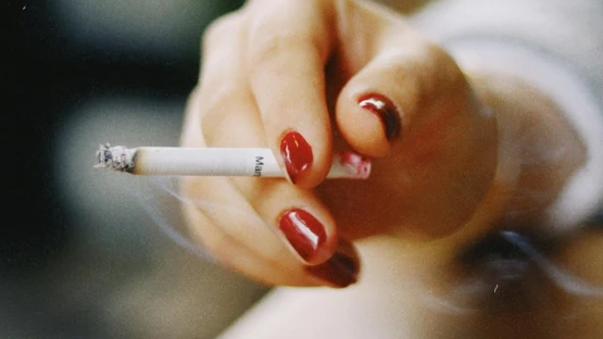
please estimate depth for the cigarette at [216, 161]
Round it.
23 centimeters
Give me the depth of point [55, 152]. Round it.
29 centimeters
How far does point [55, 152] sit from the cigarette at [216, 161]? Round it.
9 centimeters
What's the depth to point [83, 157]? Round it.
28 centimeters
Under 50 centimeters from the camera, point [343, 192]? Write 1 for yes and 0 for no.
1
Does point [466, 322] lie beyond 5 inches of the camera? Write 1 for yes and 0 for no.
1
